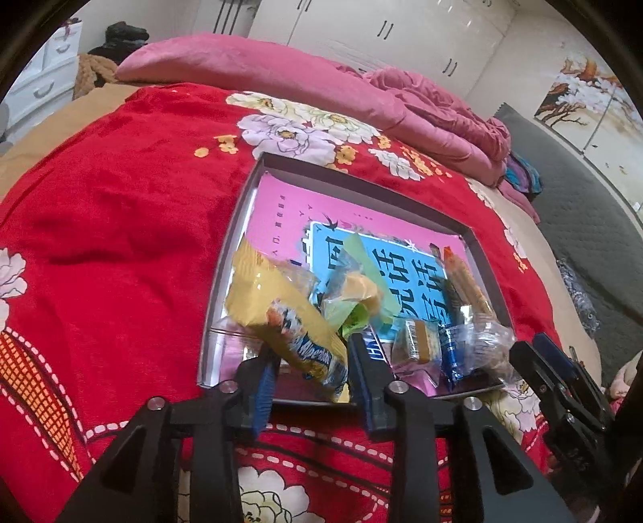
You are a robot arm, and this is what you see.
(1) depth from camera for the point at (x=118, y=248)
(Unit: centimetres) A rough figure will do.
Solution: 15 centimeters
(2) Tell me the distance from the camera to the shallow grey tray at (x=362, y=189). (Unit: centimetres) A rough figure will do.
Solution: 27 centimeters
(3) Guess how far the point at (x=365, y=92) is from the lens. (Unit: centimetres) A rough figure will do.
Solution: 51 centimeters
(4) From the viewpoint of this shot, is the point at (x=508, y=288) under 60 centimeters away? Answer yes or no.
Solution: yes
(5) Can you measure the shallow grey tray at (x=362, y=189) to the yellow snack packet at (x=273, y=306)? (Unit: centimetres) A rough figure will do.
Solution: 23 centimeters
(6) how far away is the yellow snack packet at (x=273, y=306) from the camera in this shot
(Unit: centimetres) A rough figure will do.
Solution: 8 centimeters
